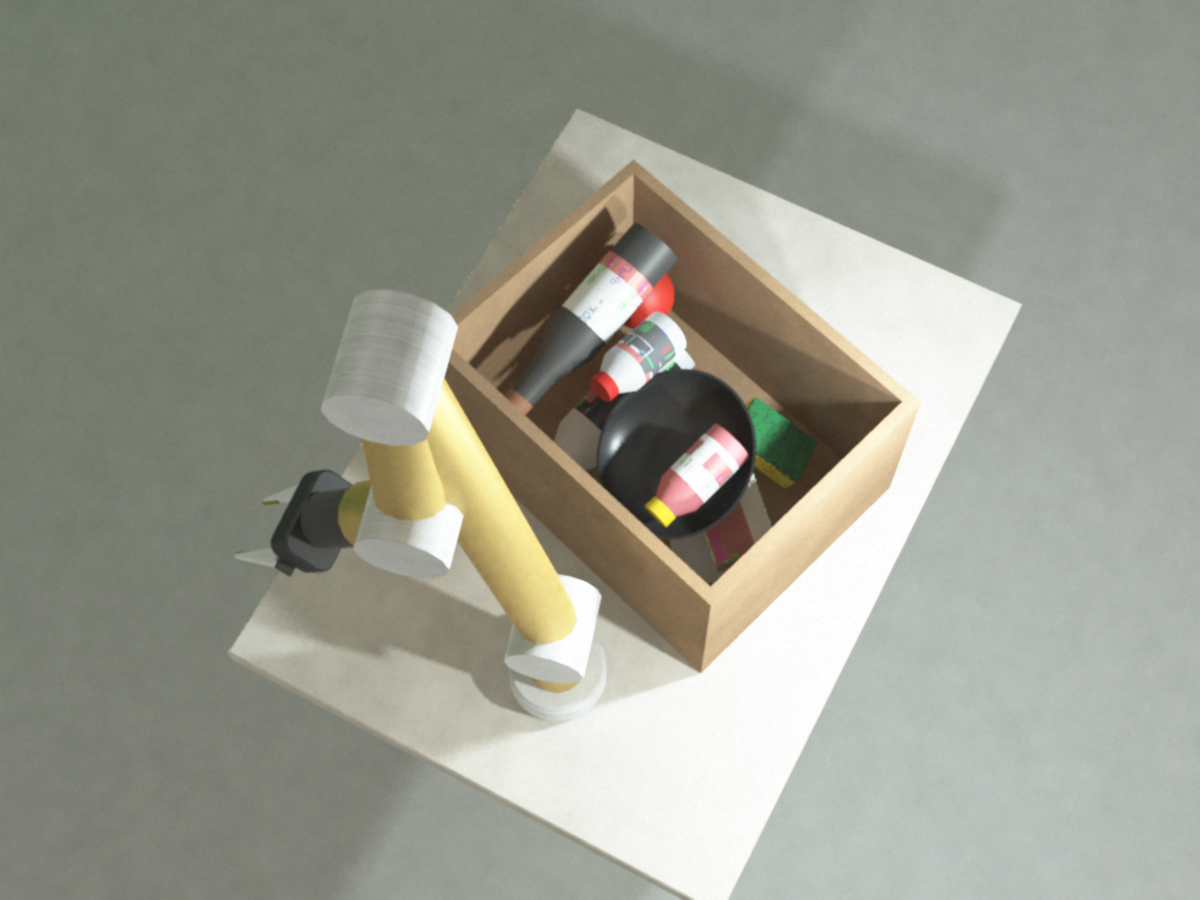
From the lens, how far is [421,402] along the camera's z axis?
1.24 metres

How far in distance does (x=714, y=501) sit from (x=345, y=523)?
1.624 ft

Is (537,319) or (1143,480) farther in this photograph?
(1143,480)

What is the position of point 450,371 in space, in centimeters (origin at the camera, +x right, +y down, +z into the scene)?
(-15.1, -7.9, 180.4)

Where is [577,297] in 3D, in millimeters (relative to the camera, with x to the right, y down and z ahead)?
(-23, -157, 1835)

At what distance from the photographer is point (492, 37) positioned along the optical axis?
325.7 centimetres

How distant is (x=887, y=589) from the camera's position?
9.243ft

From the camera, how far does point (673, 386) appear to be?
185.6cm

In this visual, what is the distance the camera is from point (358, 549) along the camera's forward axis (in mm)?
1410

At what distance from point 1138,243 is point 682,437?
150.9 cm

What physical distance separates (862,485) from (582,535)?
29.3 centimetres

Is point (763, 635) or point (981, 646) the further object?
point (981, 646)

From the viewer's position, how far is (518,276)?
1.83 metres

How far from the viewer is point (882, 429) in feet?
5.74

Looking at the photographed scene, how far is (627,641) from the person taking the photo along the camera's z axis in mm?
1894

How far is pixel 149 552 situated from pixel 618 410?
1.25m

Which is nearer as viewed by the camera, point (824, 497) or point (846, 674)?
point (824, 497)
